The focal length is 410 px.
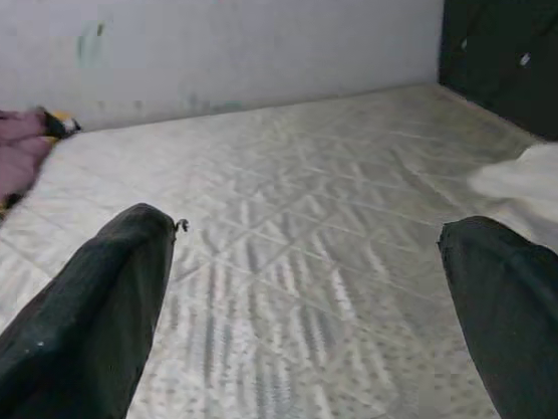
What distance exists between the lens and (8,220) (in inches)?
36.40

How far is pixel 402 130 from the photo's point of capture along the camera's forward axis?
111.8cm

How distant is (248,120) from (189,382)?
0.946 metres

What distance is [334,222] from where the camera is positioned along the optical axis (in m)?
0.780

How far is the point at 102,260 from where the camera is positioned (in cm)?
7.0

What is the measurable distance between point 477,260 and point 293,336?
0.499 m

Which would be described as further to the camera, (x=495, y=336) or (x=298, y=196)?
(x=298, y=196)

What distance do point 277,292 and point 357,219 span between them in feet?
0.784

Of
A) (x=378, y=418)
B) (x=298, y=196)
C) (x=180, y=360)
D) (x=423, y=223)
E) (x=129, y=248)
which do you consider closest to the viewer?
(x=129, y=248)

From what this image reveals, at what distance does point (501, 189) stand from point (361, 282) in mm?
275

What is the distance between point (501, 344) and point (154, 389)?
0.516 meters

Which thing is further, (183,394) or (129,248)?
(183,394)

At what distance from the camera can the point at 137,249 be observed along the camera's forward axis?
77mm

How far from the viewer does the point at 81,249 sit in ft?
0.238

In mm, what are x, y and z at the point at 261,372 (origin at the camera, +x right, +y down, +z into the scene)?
(-22, 207, 516)

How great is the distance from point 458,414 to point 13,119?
145.1cm

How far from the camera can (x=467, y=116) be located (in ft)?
3.785

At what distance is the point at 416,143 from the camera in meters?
1.042

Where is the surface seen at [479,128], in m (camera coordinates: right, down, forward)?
(0.528, -0.214, 1.077)

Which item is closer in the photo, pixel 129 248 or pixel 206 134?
pixel 129 248

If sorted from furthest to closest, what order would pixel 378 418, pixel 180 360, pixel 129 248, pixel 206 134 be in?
pixel 206 134, pixel 180 360, pixel 378 418, pixel 129 248

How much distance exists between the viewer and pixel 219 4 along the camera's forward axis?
124.7 centimetres

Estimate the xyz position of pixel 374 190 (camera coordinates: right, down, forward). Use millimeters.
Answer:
(204, -40, 868)
